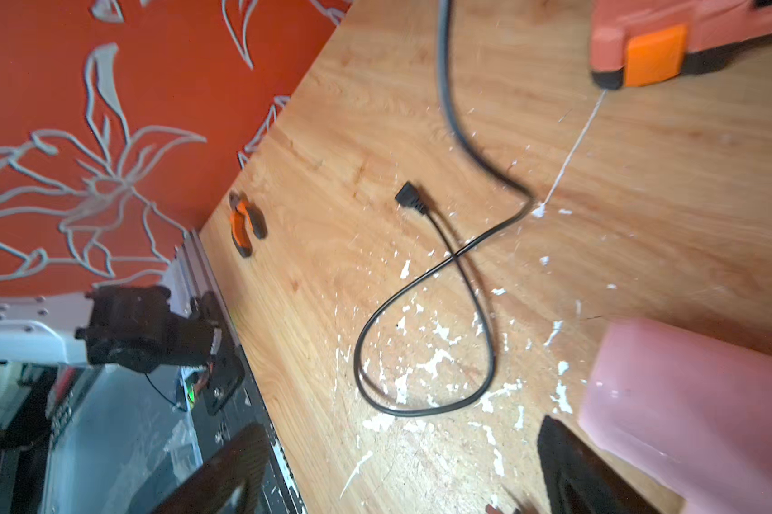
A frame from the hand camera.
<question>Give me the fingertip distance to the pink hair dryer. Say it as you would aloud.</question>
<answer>One hundred thirty-nine millimetres.</answer>
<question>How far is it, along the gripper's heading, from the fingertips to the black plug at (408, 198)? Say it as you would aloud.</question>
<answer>Two hundred eighty-one millimetres.</answer>
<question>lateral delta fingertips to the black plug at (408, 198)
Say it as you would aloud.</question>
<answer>Right by three millimetres.</answer>
